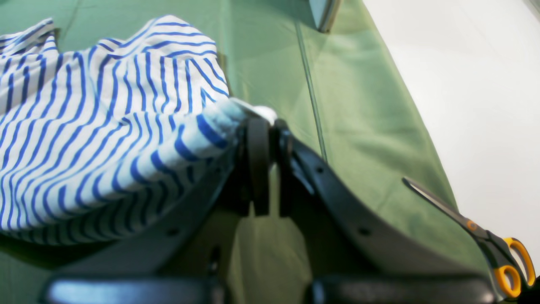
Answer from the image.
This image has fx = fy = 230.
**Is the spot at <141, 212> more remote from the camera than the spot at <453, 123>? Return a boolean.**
false

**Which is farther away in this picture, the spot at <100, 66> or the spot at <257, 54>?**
spot at <257, 54>

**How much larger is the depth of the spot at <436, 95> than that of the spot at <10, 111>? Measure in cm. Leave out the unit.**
10.8

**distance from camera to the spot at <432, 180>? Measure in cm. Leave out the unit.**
32.3

